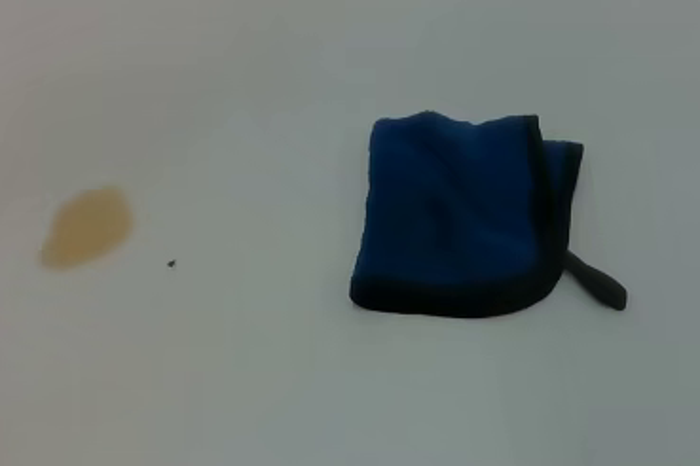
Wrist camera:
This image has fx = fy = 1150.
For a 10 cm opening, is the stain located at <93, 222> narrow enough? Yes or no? yes
